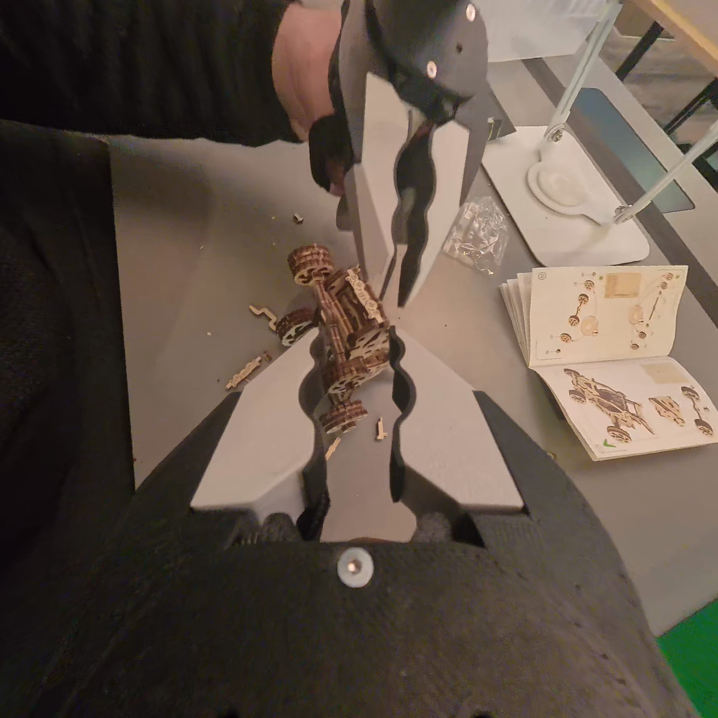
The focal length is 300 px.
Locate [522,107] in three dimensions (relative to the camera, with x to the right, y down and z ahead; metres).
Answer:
(0.232, -0.356, 0.427)

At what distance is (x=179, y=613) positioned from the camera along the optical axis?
0.145 ft

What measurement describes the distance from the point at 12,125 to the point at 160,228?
17.2 cm

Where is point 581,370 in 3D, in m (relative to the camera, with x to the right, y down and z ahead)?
(0.201, 0.010, 0.271)

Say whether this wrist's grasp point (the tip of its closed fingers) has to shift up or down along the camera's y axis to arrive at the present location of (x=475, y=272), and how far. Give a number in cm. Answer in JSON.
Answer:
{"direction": "up", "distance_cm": 7.3}

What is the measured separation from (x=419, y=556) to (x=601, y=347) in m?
0.320

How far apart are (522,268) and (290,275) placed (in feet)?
0.783

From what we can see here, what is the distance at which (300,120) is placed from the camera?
200 millimetres

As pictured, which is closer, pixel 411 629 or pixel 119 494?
pixel 411 629

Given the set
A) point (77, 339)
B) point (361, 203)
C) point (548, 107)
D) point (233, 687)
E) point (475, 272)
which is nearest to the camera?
point (233, 687)

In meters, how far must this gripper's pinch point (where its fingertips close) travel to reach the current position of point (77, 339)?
0.210

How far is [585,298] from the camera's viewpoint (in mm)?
268

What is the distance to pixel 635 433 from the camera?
0.238 m

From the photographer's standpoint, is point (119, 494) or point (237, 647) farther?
point (119, 494)

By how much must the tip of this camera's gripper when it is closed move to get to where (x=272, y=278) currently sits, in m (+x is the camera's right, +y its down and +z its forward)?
(-0.075, -0.055, 0.109)

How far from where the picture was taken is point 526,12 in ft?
1.337

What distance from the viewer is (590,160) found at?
0.402 m

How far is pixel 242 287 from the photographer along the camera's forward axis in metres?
0.254

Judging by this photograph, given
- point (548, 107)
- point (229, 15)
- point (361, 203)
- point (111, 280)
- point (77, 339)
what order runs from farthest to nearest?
point (548, 107) → point (111, 280) → point (77, 339) → point (229, 15) → point (361, 203)

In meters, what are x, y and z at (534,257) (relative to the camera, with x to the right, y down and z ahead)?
(0.190, -0.110, 0.326)

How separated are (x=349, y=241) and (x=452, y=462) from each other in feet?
0.860

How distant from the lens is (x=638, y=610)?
4.8cm

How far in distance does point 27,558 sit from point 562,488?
0.867 ft

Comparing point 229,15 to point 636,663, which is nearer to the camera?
point 636,663

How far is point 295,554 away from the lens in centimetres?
5.1

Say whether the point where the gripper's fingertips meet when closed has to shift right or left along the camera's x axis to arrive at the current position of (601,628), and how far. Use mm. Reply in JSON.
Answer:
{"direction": "right", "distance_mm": 37}

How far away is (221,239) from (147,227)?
60 mm
